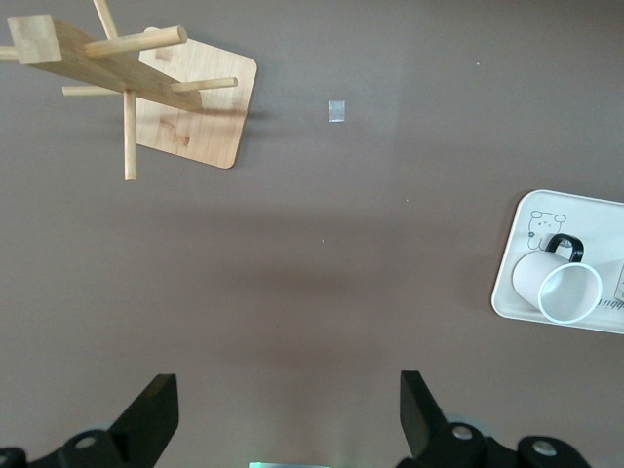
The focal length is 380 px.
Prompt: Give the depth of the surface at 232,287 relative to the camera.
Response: 61.5 cm

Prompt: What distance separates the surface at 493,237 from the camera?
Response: 60.9 cm

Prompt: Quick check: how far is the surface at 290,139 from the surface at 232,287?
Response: 25.1 cm

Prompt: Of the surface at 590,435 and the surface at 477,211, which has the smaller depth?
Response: the surface at 477,211

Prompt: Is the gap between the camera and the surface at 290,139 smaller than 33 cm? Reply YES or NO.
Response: NO

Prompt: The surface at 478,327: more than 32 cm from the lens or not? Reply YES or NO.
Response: YES

